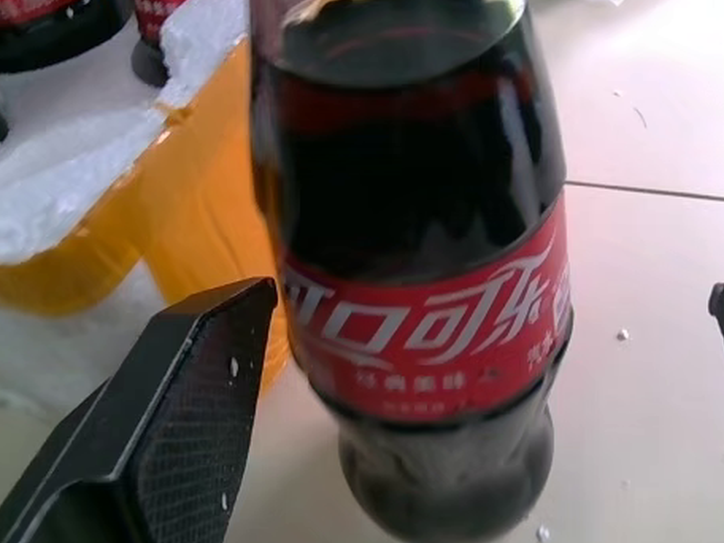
Q1. Compute the depth of the point at 83,300 in camera coordinates. Roughly is fine. Say it as you would aloud.
A1. Four inches.

Q2. The point at 96,423 further away than the point at 138,146? Write 1 for yes and 0 for no.
A2. 0

Q3. Is the point at 16,415 more in the foreground than the point at 248,342? Write 1 for yes and 0 for no.
A3. 0

